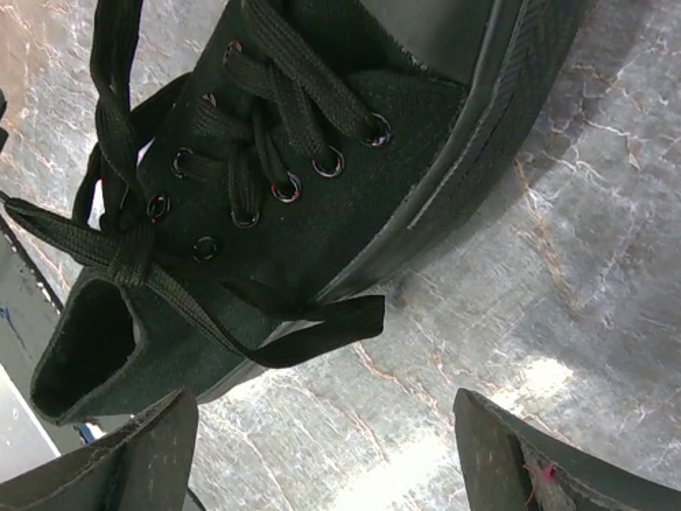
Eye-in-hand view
Moving a pointer rightward across the image, is the small knot at (130, 267) reached after the shoe at (336, 133)?
=> no
From the camera's view, to catch the shoe at (336, 133) before it topples sideways into the small knot at (130, 267), put the support on its right or left side?
=> left
After rotating the image 180 degrees, would the small knot at (130, 267) be shown higher than the shoe at (336, 133)?
=> yes
